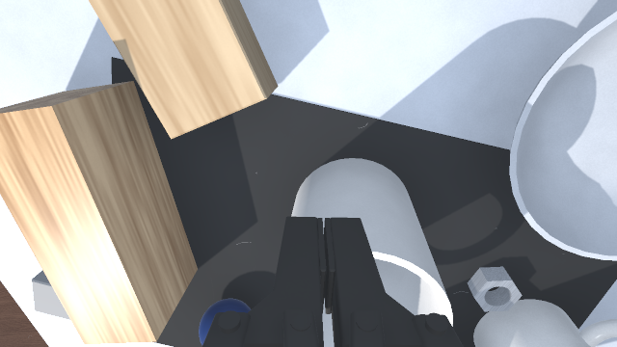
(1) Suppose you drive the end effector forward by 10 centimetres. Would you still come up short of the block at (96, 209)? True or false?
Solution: false
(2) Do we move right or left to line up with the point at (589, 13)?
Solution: right
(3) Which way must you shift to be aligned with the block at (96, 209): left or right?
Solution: left
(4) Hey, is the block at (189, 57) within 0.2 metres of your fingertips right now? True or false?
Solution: true
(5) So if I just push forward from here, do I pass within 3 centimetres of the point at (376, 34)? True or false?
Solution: false
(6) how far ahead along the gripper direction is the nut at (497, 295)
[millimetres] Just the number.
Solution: 72
